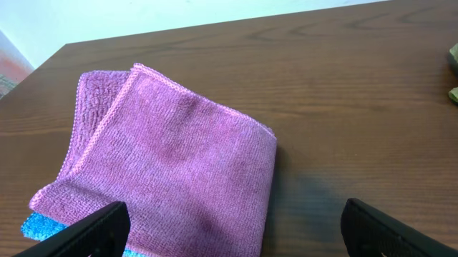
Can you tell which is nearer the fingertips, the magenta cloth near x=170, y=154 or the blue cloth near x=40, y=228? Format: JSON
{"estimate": "magenta cloth"}
